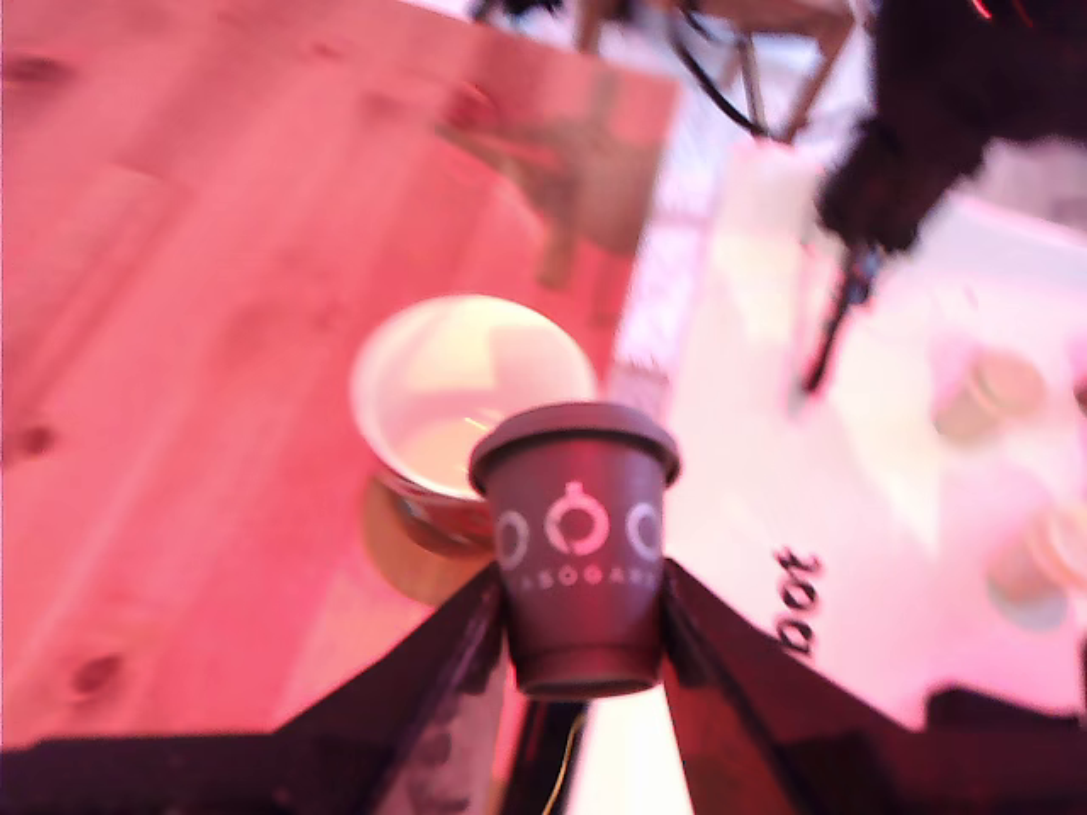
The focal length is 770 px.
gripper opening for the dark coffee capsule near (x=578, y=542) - 2.4 centimeters.
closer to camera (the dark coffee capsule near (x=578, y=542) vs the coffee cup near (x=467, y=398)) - The dark coffee capsule.
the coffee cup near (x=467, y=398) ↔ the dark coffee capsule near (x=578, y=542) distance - 21.2 centimeters.
